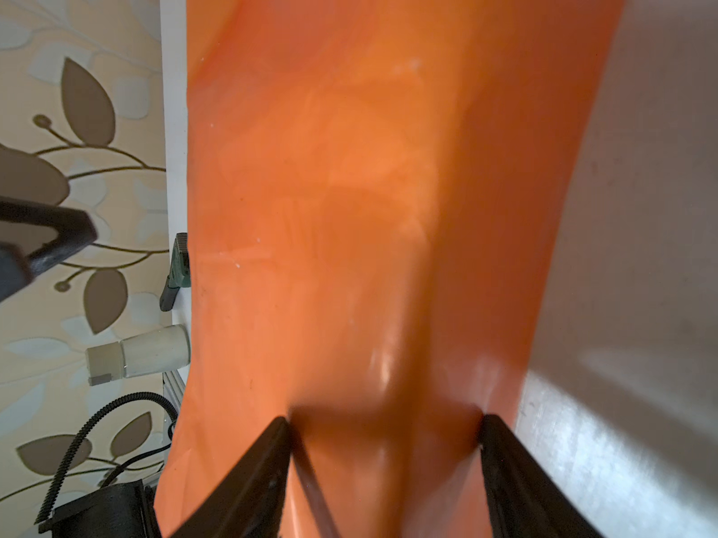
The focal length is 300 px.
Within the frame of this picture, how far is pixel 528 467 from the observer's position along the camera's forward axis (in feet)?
0.237

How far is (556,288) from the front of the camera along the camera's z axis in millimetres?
98

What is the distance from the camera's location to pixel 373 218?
2.28 inches

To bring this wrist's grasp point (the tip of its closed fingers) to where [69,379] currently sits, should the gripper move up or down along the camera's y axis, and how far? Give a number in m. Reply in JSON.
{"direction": "down", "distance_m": 0.128}

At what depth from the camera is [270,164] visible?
0.080 metres

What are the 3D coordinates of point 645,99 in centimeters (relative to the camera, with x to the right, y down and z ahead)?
(8.0, -4.4, 7.6)

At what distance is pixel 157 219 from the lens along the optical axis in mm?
587

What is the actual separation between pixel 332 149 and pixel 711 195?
0.314ft

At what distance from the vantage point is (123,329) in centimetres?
60.0

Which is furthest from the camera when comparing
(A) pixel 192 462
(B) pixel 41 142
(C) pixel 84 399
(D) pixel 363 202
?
(C) pixel 84 399

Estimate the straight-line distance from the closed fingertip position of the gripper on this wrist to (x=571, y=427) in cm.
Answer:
6.6

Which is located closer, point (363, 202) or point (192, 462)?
point (363, 202)

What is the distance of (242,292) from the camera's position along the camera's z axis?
0.337 ft

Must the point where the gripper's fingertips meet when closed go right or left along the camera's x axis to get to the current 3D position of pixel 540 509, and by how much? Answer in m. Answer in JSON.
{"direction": "right", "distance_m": 0.032}

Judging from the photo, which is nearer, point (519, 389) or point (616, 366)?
point (616, 366)

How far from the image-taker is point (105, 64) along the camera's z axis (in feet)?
1.612

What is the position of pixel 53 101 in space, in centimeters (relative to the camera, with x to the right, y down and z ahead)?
(-43.7, -22.6, 47.1)

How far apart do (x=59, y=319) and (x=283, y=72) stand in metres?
0.672

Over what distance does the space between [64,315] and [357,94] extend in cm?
69.2

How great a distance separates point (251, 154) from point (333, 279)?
0.149 ft

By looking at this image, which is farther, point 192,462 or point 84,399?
point 84,399

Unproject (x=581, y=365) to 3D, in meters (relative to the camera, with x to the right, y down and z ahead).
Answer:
(0.074, 0.030, 0.095)

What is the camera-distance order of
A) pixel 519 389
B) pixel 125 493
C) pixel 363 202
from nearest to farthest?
pixel 363 202
pixel 519 389
pixel 125 493

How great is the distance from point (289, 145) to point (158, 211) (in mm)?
622

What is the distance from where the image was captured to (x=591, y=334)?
0.092 metres

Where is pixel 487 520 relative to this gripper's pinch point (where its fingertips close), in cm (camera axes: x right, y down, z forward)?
(3.8, 3.5, 0.9)
